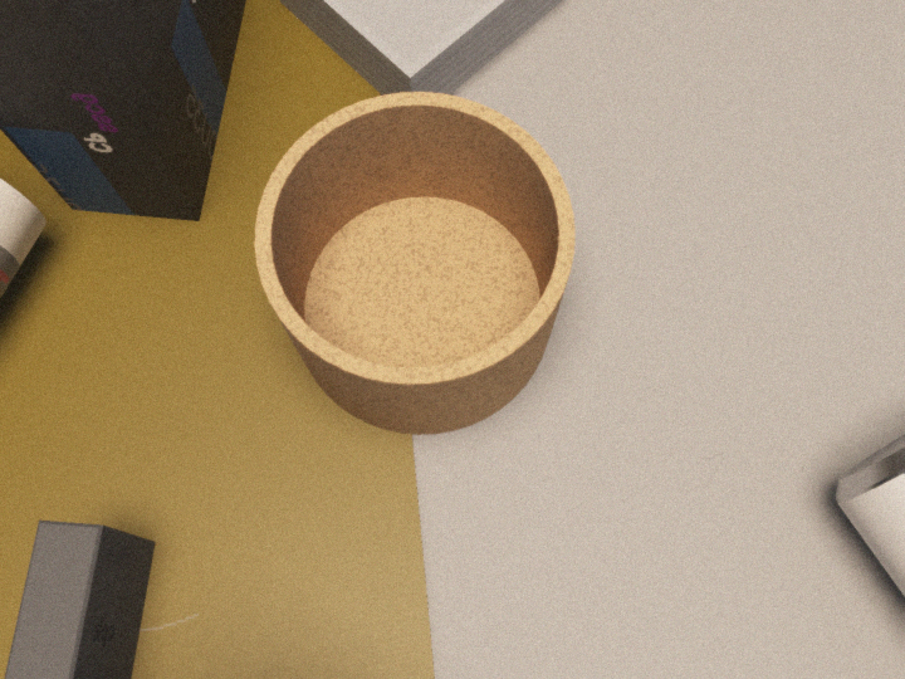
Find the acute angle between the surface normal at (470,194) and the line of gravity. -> 90°
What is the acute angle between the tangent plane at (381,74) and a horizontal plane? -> 90°
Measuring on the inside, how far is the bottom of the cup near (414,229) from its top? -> 5.2 cm
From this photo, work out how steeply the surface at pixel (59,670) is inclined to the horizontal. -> 0°
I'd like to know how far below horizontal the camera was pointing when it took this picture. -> 71°
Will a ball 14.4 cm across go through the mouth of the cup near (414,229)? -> no
